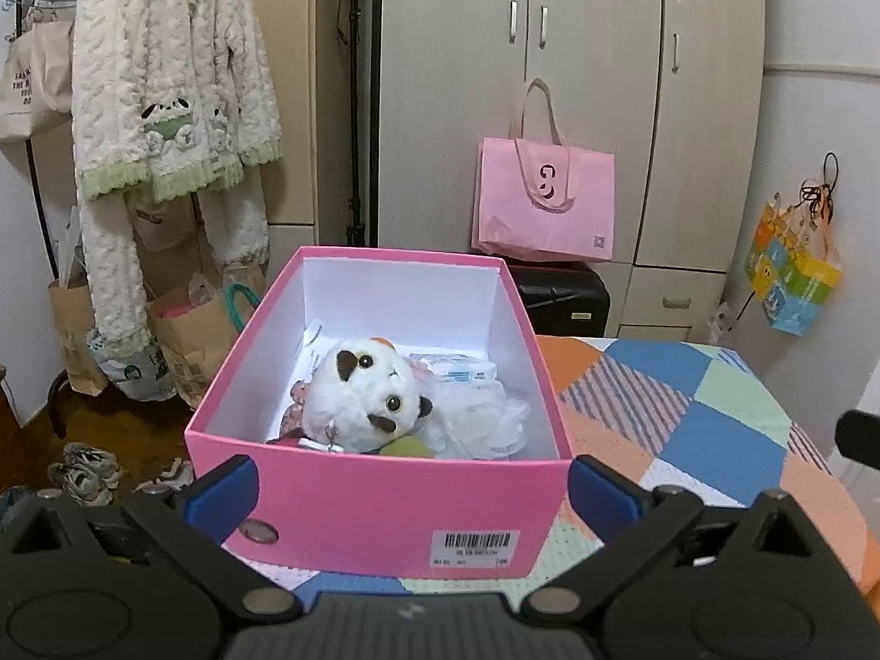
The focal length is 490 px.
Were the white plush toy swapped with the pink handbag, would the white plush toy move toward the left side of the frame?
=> no
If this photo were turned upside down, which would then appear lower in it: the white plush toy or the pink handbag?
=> the pink handbag
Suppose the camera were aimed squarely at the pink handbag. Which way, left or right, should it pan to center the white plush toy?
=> left
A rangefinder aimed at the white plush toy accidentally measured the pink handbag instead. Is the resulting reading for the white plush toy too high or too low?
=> too high
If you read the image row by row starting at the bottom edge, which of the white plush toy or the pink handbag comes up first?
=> the white plush toy
